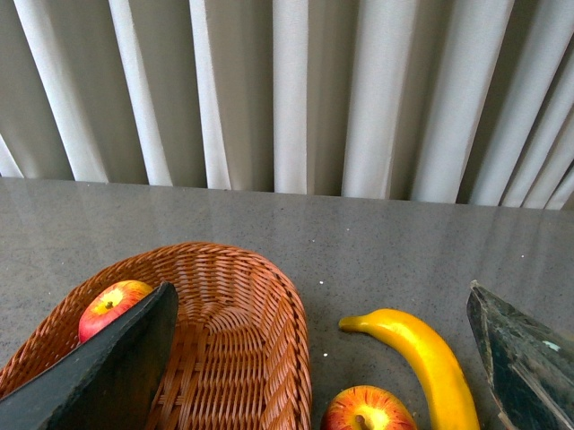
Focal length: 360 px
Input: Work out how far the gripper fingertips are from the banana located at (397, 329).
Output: approximately 0.297 m
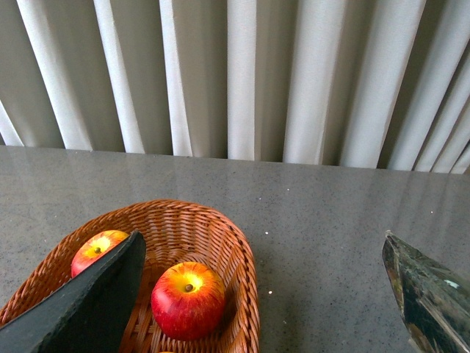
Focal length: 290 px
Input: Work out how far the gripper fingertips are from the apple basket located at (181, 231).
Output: approximately 0.326 m
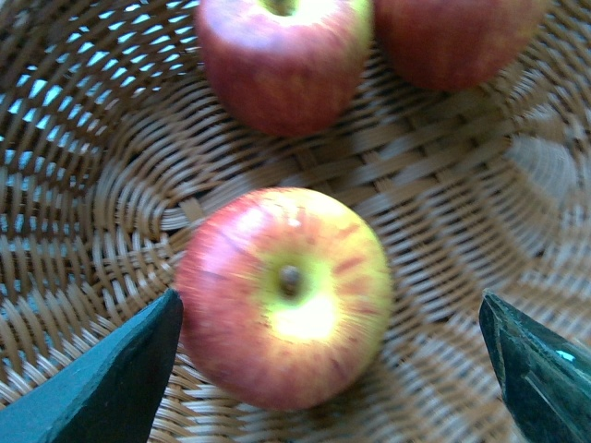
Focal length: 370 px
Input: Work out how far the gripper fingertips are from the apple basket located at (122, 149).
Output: approximately 0.132 m
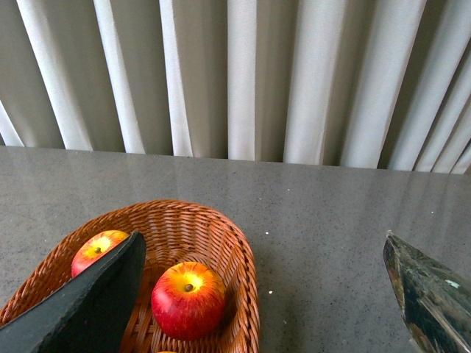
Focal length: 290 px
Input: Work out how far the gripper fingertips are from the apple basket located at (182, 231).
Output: approximately 0.326 m
